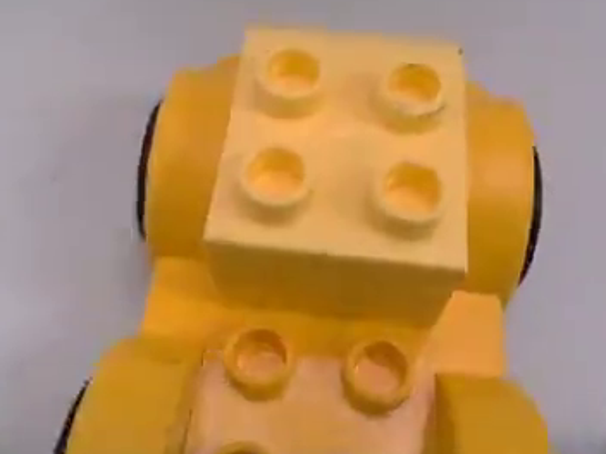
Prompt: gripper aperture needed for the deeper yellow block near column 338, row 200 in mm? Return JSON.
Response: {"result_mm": 32}

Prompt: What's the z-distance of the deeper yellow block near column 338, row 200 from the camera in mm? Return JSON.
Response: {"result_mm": 83}

